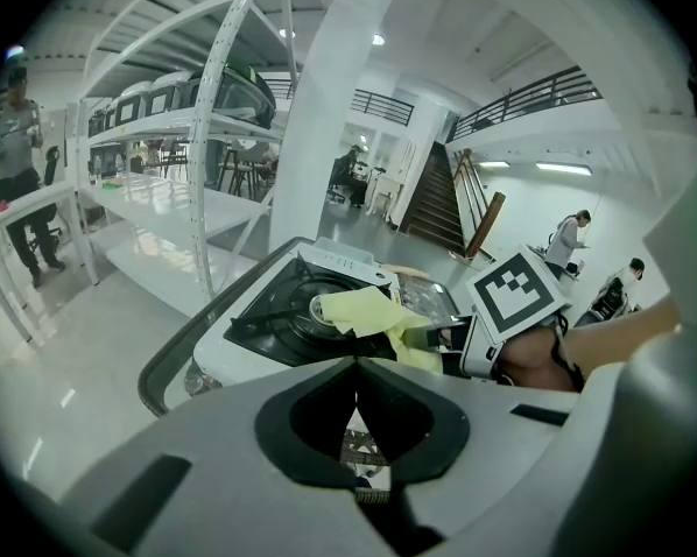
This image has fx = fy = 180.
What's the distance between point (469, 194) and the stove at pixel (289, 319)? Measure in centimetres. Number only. 432.6
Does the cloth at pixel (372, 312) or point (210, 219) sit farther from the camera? point (210, 219)
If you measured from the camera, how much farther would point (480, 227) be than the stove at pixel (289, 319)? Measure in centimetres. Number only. 228.2
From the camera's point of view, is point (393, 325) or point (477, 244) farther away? point (477, 244)
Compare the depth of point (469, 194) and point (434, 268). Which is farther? point (469, 194)
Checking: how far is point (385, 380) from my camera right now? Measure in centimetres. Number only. 8.0
